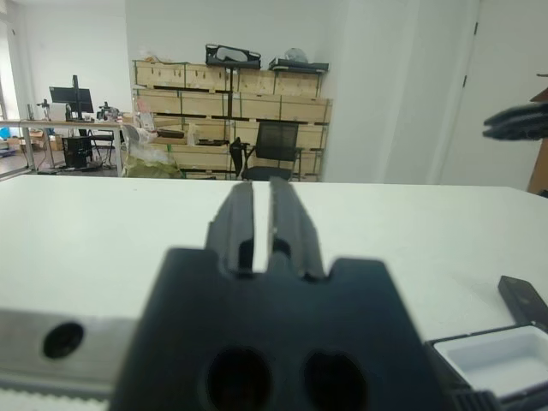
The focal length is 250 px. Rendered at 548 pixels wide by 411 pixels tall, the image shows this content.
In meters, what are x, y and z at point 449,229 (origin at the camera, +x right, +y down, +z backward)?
(0.322, 0.038, -0.424)

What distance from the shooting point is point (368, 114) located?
2.354 meters

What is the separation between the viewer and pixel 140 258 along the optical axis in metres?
0.297

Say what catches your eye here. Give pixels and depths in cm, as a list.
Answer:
- box (492, 359): 17.2 cm

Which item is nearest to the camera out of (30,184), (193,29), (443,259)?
(443,259)

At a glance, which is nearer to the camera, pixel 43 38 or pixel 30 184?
pixel 30 184

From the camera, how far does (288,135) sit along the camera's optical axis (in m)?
2.393

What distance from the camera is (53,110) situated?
265.8 cm

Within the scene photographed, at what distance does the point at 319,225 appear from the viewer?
41.4cm

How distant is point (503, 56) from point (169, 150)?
9.789 ft

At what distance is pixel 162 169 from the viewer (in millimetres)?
2255

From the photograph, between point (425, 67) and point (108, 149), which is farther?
point (108, 149)

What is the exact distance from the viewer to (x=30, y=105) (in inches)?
119.32

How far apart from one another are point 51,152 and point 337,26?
3527mm

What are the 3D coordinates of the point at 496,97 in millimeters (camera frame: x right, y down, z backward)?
(1856, -856, -1925)

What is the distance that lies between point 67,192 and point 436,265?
25.65 inches

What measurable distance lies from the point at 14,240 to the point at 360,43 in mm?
2653

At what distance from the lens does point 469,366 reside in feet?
0.543
